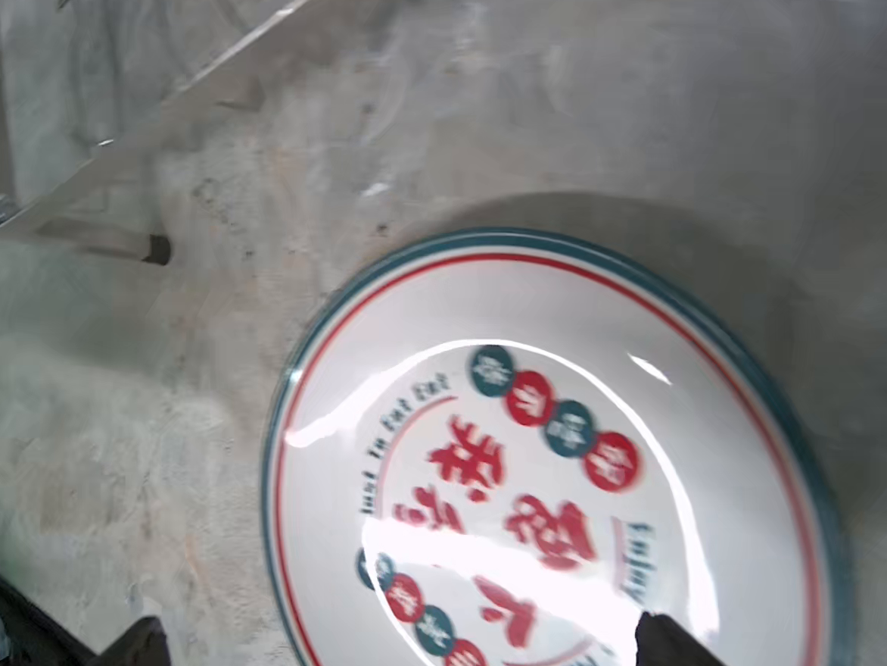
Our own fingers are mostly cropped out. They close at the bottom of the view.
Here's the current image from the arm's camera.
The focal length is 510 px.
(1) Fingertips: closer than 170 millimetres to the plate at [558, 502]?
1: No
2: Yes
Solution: 2
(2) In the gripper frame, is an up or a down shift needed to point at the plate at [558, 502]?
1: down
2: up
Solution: 1
